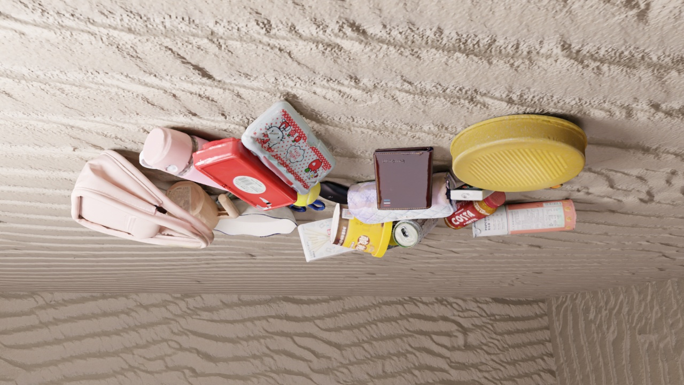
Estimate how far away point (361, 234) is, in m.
1.011
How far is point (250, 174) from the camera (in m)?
0.683
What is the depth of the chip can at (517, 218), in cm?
109.2
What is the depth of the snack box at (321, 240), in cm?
112.3
